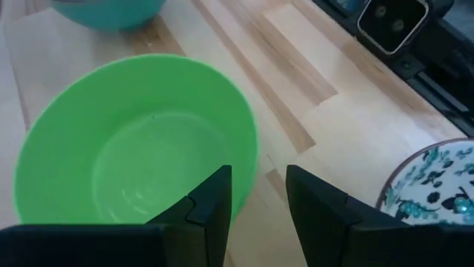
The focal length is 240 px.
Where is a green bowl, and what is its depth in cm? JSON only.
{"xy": [149, 123], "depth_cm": 17.1}
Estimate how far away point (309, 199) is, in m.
0.079
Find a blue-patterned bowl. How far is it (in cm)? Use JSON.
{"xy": [424, 186], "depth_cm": 11.4}
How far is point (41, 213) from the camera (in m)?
0.109
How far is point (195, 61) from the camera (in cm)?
14.0
